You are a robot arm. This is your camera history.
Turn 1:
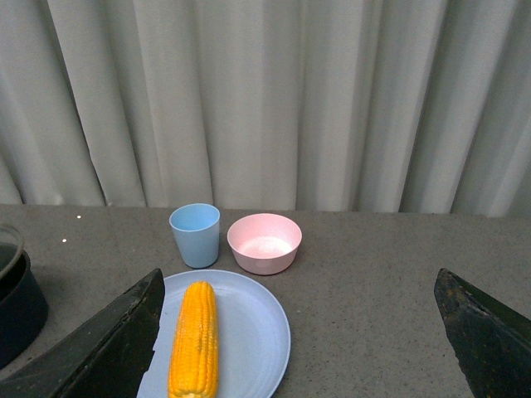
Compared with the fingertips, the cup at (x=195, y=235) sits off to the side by 11.2 centimetres left.
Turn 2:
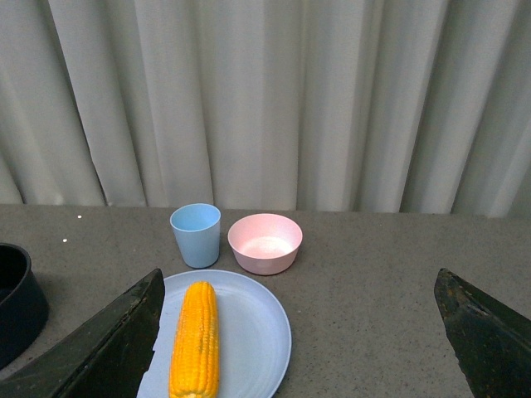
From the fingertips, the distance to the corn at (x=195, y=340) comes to 29.3 centimetres.
